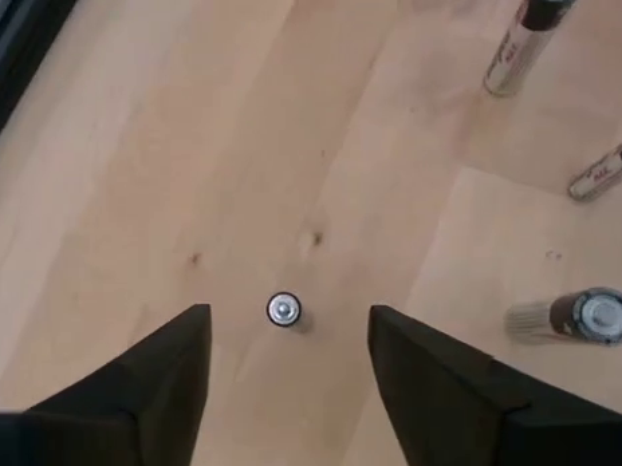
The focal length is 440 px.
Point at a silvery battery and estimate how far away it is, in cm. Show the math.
Position in the image: (591, 316)
Endpoints: (571, 293), (571, 339)
Span in the image = 339 - 293 = 46 px
True span ≈ 1.2 cm
Depth = focal length * true span / span in the image = 440 * 1.2 / 46 = 11.5 cm
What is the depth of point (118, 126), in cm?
20.5
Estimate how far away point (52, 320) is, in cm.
18.9
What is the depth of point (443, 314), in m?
0.160
